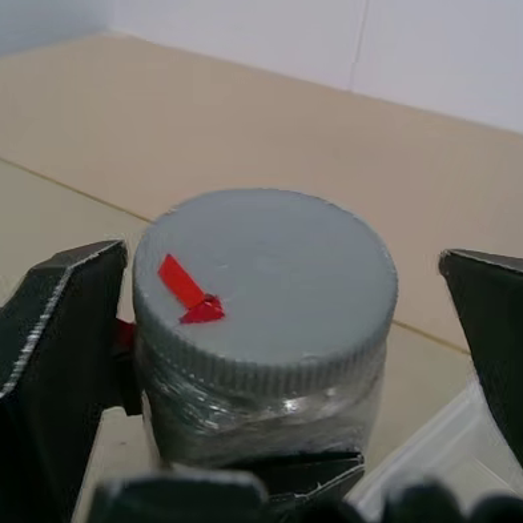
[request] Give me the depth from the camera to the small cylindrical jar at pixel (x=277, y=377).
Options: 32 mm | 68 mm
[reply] 68 mm
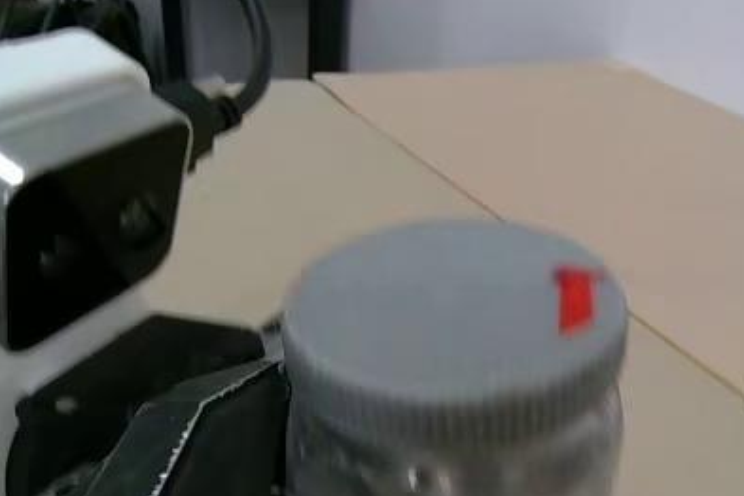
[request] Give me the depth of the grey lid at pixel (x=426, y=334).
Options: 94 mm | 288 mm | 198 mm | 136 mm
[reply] 94 mm
